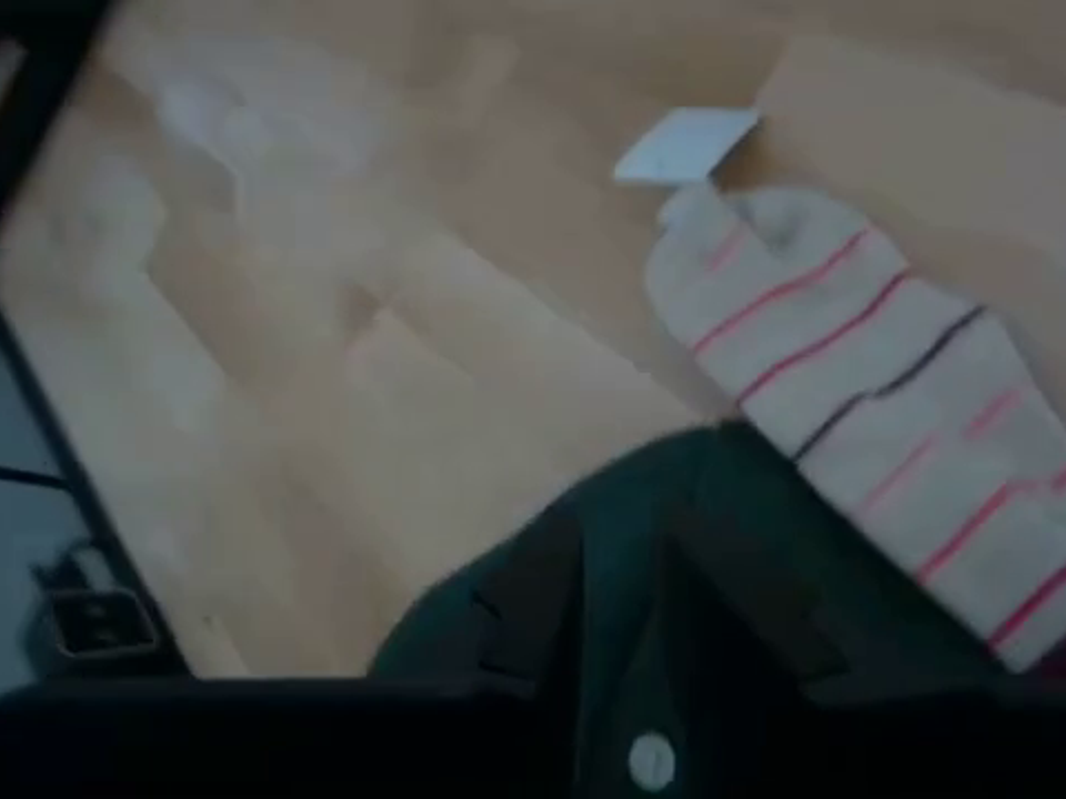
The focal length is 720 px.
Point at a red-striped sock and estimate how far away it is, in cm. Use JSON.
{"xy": [898, 447], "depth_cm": 18.4}
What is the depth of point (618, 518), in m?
0.210
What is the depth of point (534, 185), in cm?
30.4
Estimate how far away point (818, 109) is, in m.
0.243
